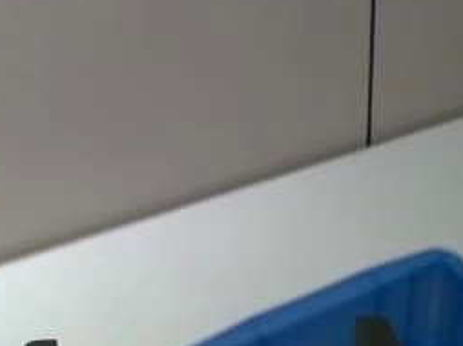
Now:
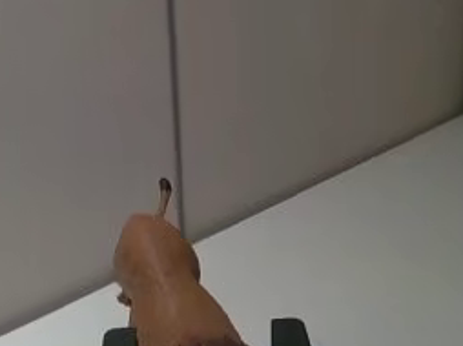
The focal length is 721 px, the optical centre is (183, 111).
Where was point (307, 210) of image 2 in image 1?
out of view
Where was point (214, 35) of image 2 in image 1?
out of view
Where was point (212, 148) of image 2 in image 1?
[410, 52]
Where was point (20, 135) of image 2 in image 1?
[224, 26]
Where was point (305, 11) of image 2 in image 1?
out of view
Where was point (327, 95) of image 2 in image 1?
out of view
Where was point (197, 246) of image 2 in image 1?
[386, 146]
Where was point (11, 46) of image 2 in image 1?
out of view
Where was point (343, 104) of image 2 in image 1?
out of view
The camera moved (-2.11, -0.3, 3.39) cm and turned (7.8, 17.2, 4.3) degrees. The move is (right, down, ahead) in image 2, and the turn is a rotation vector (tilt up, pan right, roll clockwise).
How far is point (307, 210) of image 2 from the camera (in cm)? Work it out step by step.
Same point in image 1: out of view, so can't triangulate
Depth: about 65.0 cm
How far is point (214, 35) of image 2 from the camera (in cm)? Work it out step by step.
Same point in image 1: out of view, so can't triangulate
Depth: about 56.3 cm
